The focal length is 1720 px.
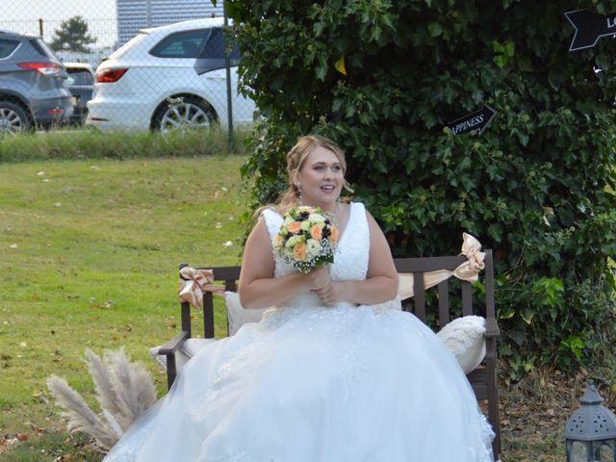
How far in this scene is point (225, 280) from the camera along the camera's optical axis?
27.0ft

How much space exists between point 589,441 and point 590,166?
3952 mm

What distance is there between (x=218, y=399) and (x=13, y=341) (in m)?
4.27

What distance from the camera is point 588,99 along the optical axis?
9.10 metres

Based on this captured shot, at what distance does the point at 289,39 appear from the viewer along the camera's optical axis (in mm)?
8663

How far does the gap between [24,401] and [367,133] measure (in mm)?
2362

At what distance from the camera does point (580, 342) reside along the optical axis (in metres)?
9.15

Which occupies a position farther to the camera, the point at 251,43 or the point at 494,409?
the point at 251,43

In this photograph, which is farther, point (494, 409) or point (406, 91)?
point (406, 91)

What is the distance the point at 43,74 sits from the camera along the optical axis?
20.5 meters

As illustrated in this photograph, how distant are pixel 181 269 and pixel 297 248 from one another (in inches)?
59.3

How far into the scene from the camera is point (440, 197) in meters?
8.87

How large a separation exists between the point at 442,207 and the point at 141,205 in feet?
23.9

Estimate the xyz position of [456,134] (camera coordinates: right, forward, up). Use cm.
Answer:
(76, 882, 50)

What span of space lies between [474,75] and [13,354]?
138 inches

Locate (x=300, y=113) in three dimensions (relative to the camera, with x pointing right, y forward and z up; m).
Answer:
(-0.04, 9.27, 0.63)

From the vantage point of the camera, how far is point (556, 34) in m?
8.81

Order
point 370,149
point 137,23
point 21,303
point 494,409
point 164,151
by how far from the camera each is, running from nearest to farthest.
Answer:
point 494,409
point 370,149
point 21,303
point 164,151
point 137,23

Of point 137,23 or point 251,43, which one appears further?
point 137,23

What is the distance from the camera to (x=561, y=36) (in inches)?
345

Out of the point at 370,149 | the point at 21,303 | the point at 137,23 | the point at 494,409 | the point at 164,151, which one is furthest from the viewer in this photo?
the point at 137,23

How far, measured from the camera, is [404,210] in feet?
29.1

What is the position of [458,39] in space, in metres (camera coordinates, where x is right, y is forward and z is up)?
(0.77, 8.76, 0.97)
